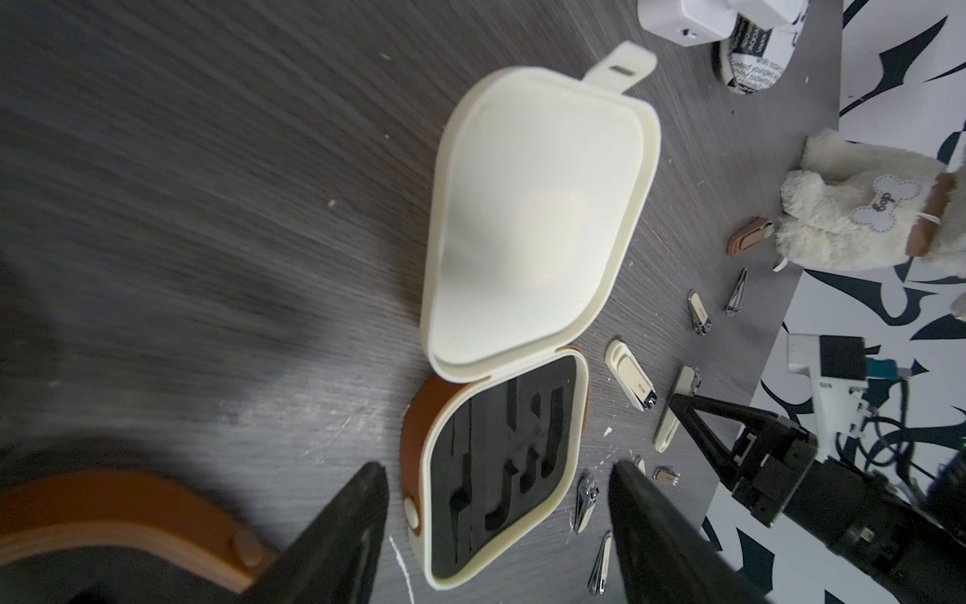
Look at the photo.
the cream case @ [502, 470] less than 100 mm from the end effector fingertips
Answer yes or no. yes
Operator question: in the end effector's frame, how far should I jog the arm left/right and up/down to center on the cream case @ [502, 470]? right: 6 mm, then down: 62 mm
